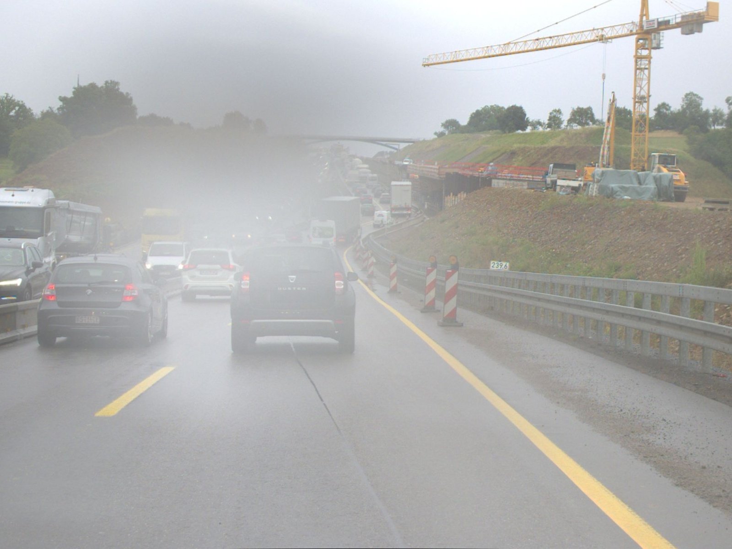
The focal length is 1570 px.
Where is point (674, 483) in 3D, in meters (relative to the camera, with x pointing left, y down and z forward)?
(-1.81, 1.22, 9.23)

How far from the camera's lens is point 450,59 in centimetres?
4090

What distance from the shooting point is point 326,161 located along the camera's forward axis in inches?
860

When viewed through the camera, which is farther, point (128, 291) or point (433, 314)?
point (433, 314)

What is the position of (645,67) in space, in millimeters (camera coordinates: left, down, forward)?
(-1664, -1221, 9344)

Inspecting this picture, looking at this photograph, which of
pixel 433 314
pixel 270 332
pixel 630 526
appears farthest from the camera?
pixel 433 314

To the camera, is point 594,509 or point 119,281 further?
point 119,281

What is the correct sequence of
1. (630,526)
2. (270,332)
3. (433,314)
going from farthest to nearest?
(433,314) → (270,332) → (630,526)

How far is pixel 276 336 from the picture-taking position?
21985 millimetres

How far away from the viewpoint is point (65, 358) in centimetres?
2302

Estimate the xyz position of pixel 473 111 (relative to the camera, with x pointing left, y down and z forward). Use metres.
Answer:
(-2.26, -3.40, 32.99)

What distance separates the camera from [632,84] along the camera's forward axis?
9.20 m

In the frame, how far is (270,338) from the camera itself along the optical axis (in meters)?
21.9

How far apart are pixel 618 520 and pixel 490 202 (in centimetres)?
3228

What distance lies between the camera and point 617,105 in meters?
9.28

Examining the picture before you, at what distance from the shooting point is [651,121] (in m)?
9.20

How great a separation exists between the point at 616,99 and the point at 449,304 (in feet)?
104

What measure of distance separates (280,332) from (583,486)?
13185mm

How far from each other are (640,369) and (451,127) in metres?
32.2

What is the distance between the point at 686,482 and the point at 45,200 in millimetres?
44745

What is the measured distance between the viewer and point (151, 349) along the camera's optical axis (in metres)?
23.4

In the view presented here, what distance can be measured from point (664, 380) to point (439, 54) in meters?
32.2

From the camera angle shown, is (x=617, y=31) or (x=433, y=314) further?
(x=433, y=314)
